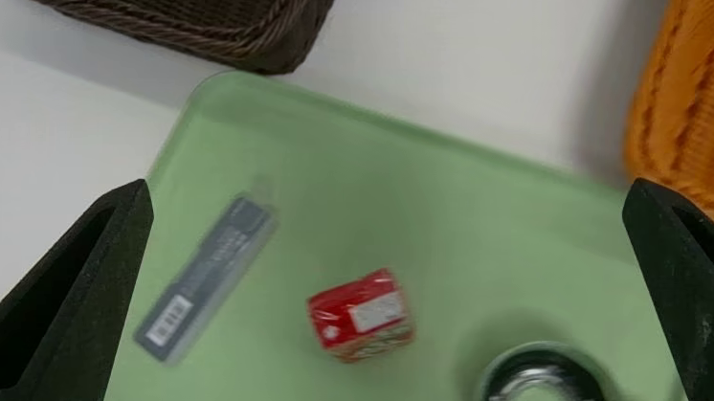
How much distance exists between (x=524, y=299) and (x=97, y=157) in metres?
0.339

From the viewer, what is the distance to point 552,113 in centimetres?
44.2

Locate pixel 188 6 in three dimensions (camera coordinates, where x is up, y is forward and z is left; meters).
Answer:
(0.160, 0.512, 0.140)

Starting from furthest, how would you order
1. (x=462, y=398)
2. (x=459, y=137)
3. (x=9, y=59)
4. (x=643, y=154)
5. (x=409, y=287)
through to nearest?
1. (x=9, y=59)
2. (x=459, y=137)
3. (x=409, y=287)
4. (x=462, y=398)
5. (x=643, y=154)

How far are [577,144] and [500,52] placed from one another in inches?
3.64

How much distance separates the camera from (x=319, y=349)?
401 mm

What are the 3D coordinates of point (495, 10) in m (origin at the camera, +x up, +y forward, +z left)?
(0.145, 0.484, -0.105)

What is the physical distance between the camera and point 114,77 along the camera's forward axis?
51.4cm

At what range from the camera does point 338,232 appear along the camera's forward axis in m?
0.430

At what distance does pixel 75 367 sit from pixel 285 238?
353mm

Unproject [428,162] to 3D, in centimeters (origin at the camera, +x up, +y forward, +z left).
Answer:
(2.6, 43.8, -4.9)

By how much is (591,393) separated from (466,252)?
0.115 meters

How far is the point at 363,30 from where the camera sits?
1.630 ft

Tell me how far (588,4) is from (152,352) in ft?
1.310

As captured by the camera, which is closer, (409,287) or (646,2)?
(409,287)

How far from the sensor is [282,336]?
1.339 feet

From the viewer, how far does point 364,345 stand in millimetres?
337

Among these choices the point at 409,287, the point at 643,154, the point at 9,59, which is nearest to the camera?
the point at 643,154

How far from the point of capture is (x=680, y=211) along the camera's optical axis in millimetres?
107

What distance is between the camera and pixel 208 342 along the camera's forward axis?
41.4 centimetres

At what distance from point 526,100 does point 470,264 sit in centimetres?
13.0
